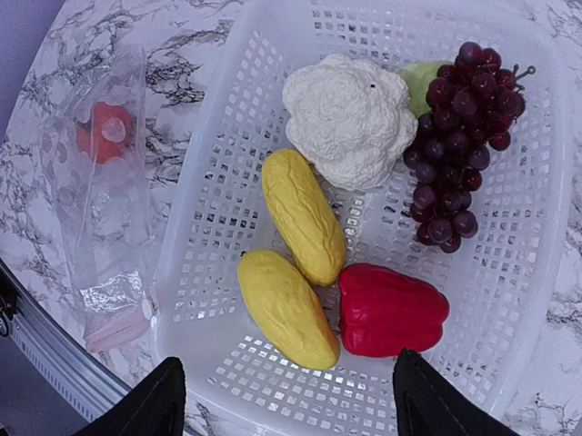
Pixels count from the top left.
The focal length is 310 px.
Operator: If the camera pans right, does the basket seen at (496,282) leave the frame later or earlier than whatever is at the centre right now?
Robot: later
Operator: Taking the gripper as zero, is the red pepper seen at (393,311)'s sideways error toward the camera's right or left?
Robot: right
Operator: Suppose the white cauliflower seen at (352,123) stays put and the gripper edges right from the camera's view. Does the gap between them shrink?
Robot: yes
